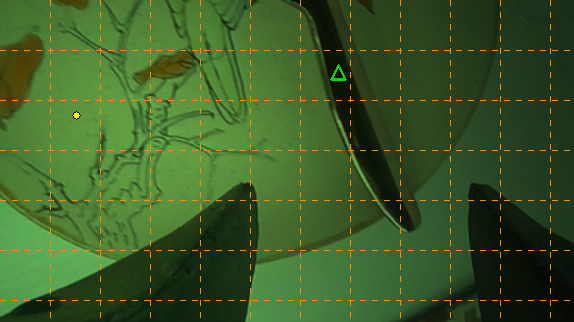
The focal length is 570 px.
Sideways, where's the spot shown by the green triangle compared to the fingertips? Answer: 0.009 metres left
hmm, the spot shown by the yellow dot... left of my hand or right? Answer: left
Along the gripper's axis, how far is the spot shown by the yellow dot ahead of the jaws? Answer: 0.047 metres
